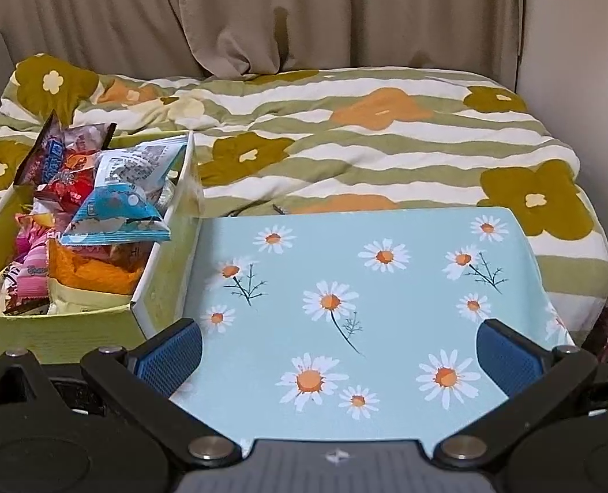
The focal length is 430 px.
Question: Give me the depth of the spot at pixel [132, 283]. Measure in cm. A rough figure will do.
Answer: It's about 39 cm away.

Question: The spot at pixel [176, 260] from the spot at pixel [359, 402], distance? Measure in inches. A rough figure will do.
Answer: About 9 in.

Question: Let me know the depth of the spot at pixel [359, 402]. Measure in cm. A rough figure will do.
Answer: Depth: 38 cm.

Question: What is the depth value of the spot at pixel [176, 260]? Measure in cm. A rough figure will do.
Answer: 44 cm or so.

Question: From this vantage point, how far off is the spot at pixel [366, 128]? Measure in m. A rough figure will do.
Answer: About 1.11 m from the camera.

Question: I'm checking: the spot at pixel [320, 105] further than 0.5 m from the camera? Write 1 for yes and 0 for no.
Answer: 1

